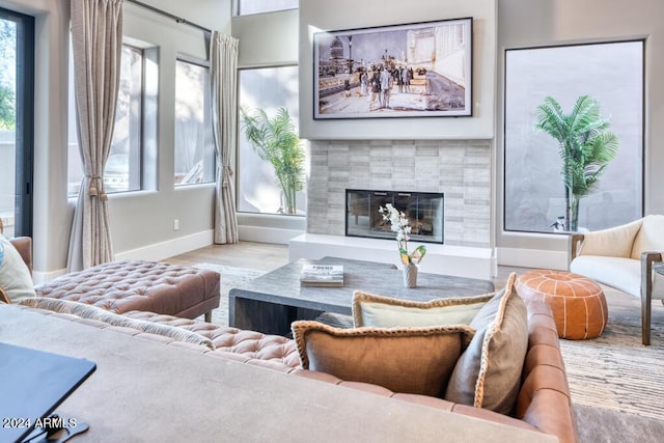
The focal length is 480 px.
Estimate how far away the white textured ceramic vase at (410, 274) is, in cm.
296.7
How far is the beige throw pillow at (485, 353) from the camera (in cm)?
110.0
